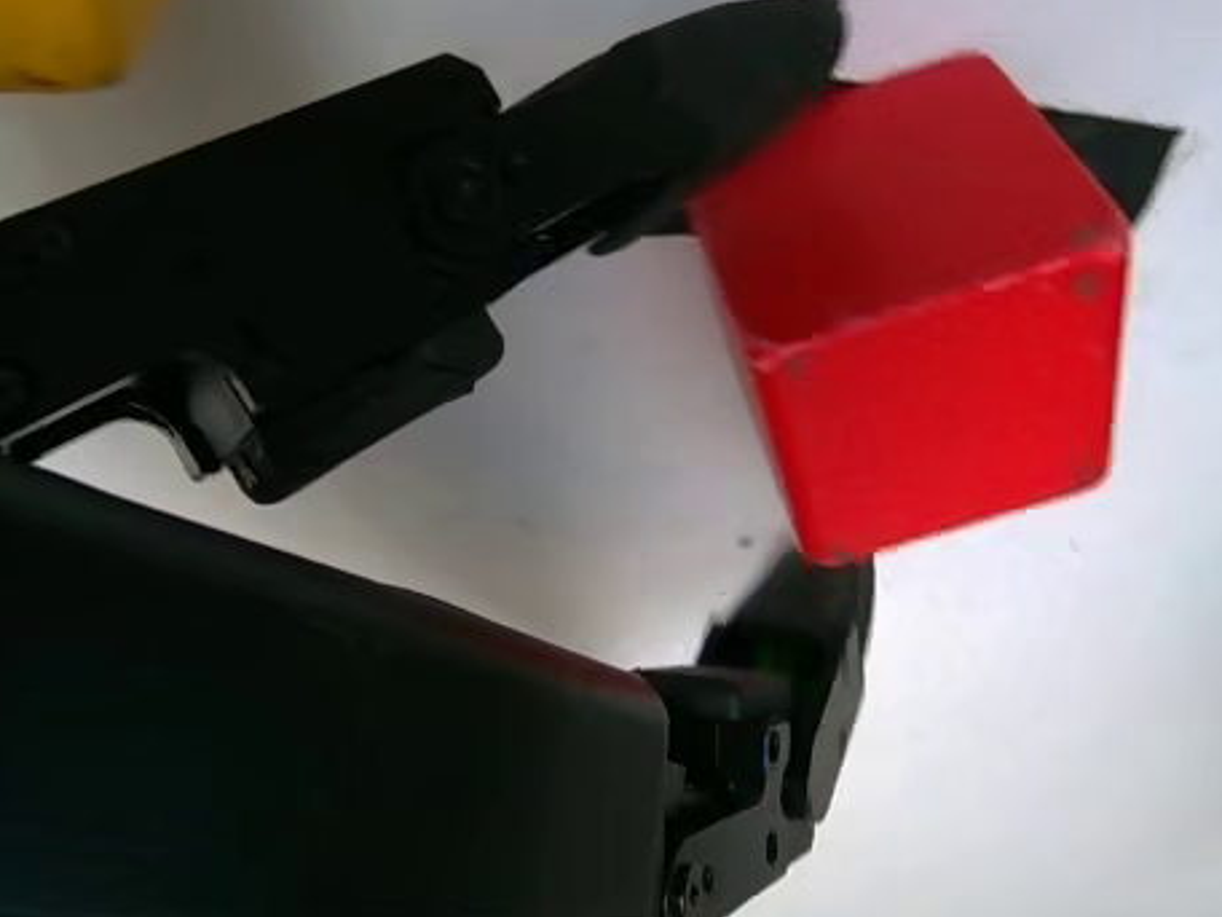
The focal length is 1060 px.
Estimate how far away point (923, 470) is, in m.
0.144
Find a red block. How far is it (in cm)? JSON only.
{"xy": [915, 250], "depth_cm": 12.8}
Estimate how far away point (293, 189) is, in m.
0.083
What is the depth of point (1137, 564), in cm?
25.9
